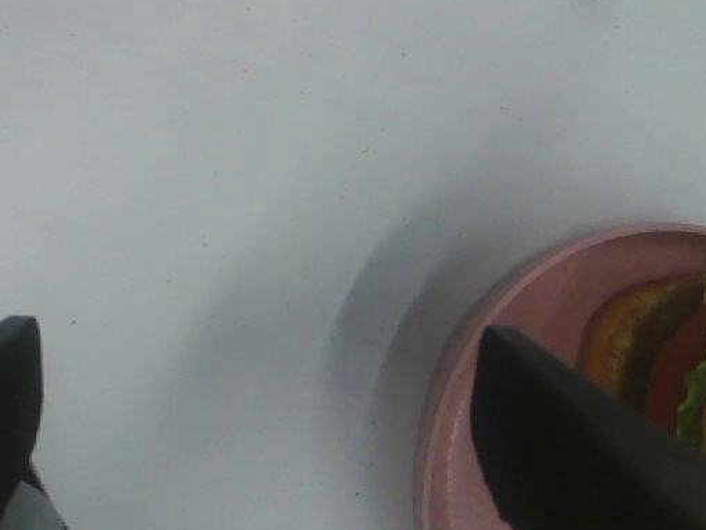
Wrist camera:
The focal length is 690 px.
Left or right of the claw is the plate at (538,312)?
right
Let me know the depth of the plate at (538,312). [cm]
around 26.2cm
